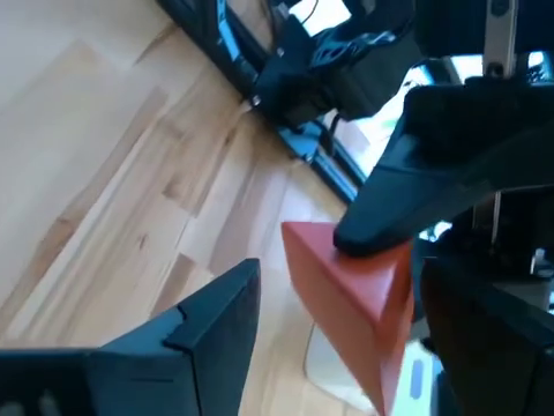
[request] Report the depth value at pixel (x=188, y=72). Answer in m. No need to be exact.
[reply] roughly 0.42 m
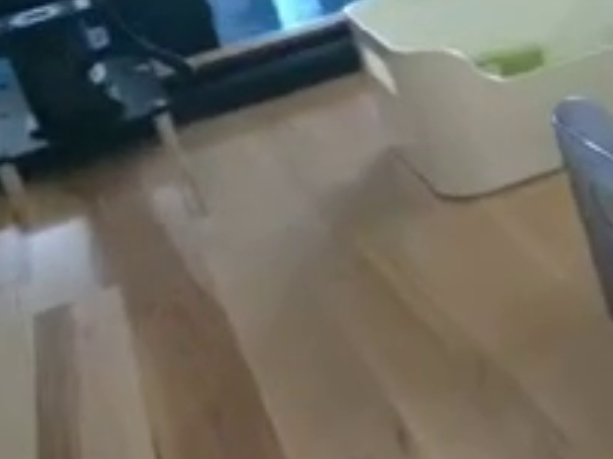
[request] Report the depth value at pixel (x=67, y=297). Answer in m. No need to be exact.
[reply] roughly 0.53 m
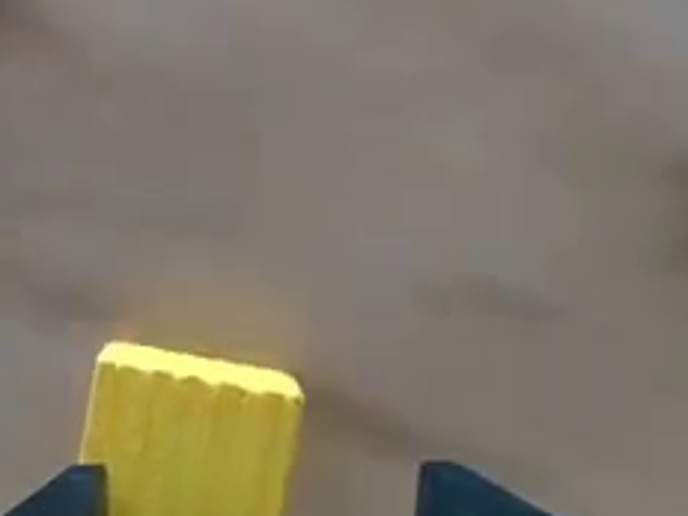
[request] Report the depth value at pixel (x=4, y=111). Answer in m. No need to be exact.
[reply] roughly 0.11 m
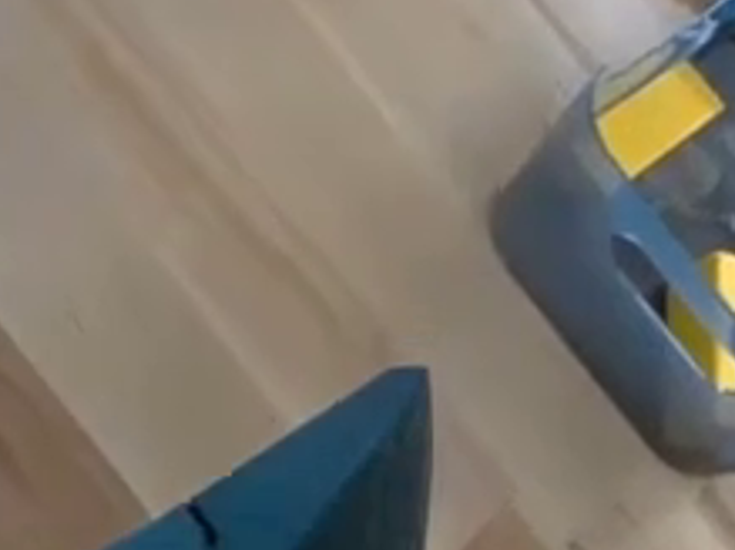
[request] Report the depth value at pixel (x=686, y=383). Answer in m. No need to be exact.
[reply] roughly 0.32 m
